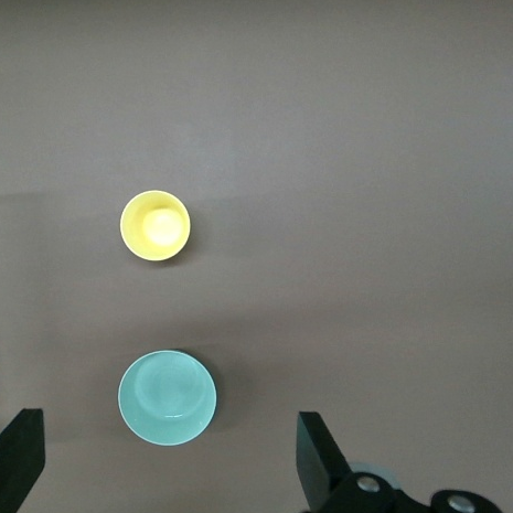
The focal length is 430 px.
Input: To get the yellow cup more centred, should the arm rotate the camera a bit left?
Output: yes
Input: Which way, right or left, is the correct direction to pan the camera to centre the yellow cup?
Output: left
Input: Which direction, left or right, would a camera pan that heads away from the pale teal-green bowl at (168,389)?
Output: right
